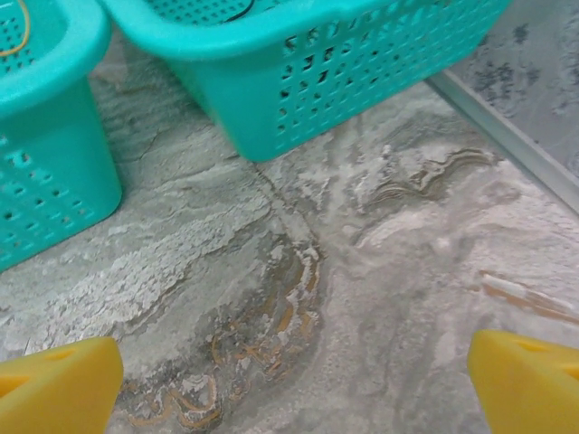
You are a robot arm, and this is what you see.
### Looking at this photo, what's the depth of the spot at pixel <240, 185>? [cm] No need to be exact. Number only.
21

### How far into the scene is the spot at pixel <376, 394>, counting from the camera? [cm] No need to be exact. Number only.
15

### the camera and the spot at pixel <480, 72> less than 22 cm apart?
Nope.

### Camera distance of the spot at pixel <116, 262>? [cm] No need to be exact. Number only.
19

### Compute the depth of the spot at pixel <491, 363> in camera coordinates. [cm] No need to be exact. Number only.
9

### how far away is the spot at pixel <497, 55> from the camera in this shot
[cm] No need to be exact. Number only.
28

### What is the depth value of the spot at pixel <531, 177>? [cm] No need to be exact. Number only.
20

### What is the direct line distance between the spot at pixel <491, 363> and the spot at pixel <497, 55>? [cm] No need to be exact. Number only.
28

